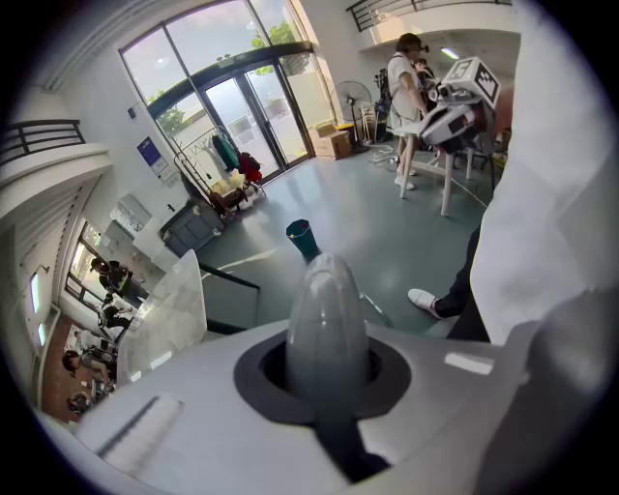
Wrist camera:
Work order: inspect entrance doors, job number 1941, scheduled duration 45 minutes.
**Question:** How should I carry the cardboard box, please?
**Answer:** With both hands, supporting the bottom.

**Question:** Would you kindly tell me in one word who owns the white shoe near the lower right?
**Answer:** Unknown

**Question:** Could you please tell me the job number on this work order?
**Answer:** Job number 1941

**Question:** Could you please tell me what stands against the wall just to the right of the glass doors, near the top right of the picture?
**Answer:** It is a standing fan.

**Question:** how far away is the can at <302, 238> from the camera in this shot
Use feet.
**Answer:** 4 ft.

